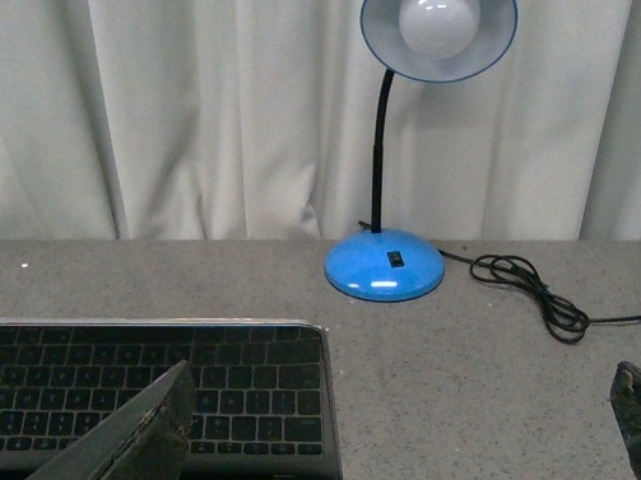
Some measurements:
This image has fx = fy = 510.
Which sits further from the lens, the blue desk lamp located at (427, 26) or the spot at (219, 237)?
Answer: spot at (219, 237)
Next: the spot at (133, 413) or the spot at (635, 331), which is closer to the camera?
Answer: spot at (133, 413)
Distance of the spot at (497, 283) from the lens? Use inches.
Answer: 21.8
